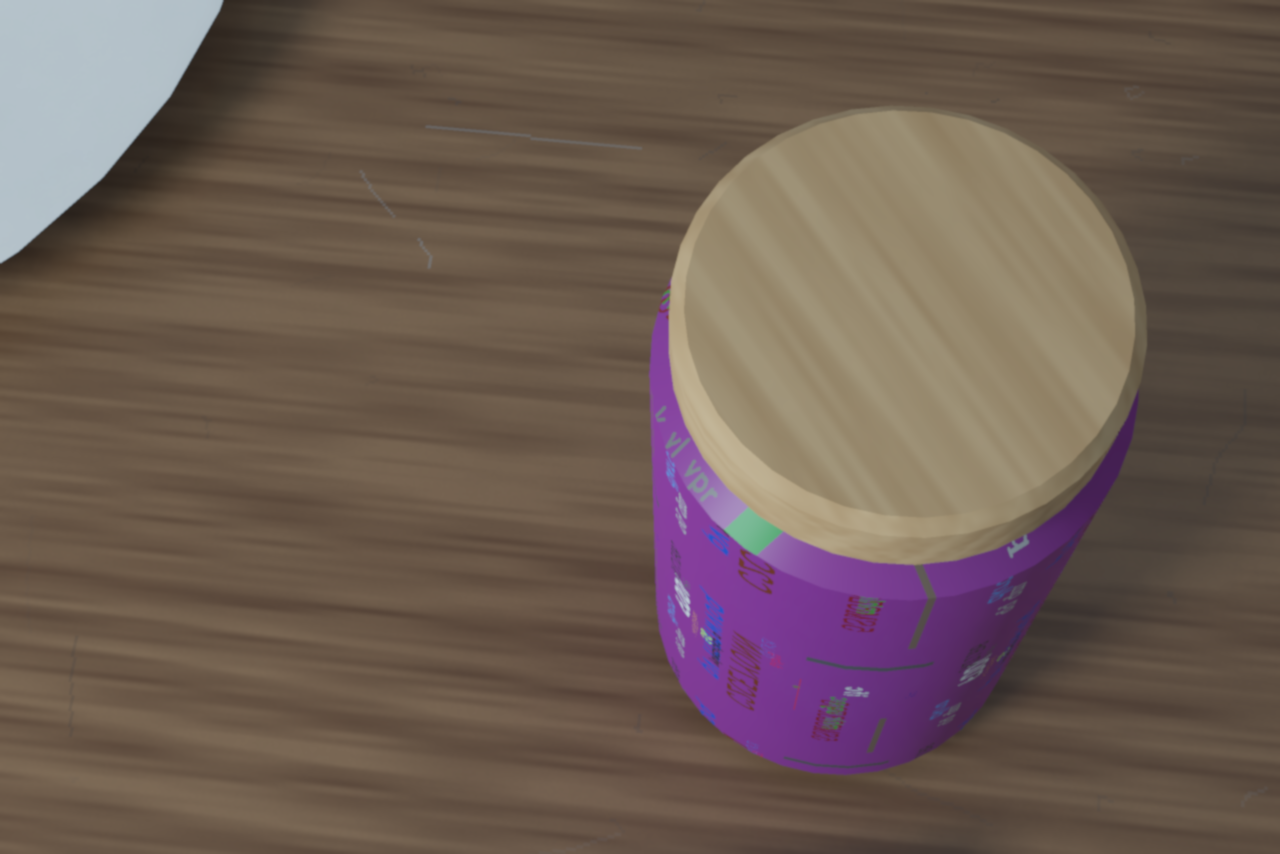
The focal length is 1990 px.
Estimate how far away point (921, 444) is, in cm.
25.5
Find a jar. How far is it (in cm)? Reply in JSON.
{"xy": [881, 427], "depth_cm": 25.6}
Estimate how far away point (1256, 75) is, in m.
0.432
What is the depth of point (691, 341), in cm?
26.1
